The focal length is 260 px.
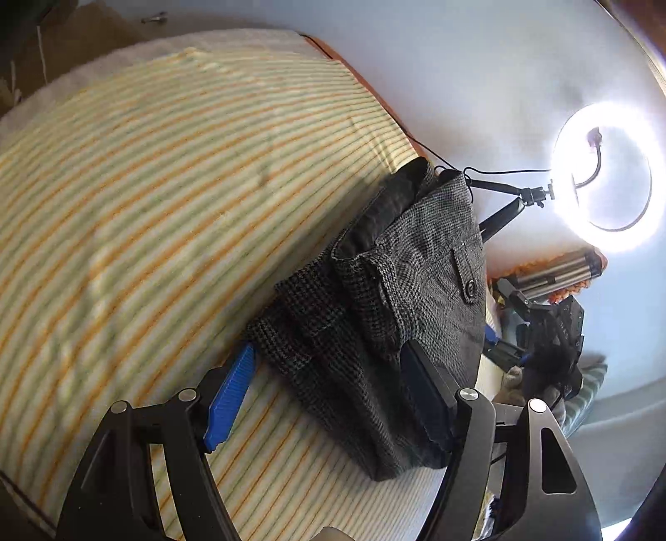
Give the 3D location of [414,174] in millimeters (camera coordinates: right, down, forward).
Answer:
(71, -84, 193)

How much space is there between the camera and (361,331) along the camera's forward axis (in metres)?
0.12

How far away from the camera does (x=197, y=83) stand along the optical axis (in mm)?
125

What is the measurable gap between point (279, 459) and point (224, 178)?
158 mm

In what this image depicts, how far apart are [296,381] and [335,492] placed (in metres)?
0.09

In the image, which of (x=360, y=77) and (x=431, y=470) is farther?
(x=360, y=77)

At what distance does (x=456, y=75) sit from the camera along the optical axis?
0.906 ft

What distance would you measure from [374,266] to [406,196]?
0.320 ft

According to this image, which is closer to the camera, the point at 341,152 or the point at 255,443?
the point at 255,443

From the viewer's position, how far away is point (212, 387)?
0.08 m

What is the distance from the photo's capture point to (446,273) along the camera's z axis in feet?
0.62

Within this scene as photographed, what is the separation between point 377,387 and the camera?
0.12 m

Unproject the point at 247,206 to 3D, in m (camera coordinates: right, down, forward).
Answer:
(-0.046, -0.038, 0.135)

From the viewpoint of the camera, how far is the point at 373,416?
0.381ft

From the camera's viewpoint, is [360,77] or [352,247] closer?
[352,247]

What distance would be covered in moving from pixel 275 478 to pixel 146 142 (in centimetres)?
19.5

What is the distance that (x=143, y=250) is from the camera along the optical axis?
0.300ft
